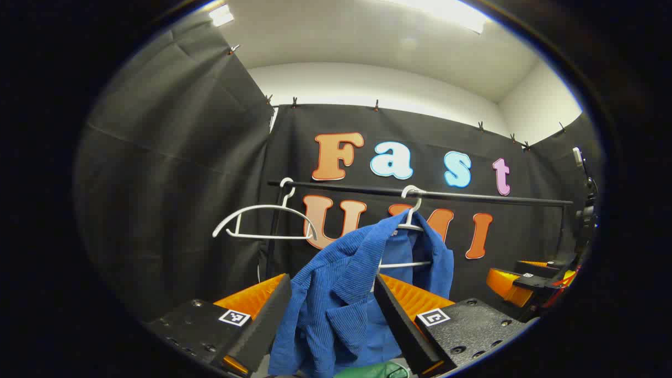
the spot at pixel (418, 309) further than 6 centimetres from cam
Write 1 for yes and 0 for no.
1
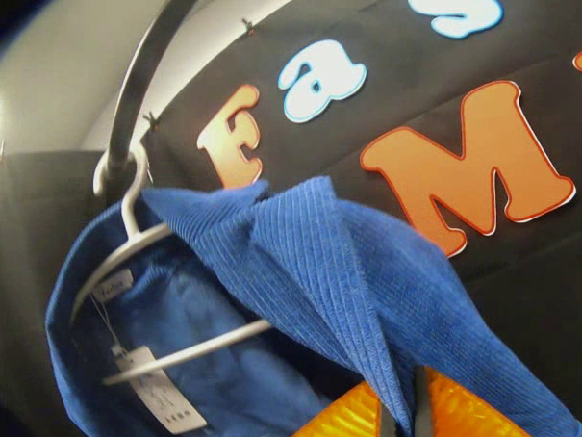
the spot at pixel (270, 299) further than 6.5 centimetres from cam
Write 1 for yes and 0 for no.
1
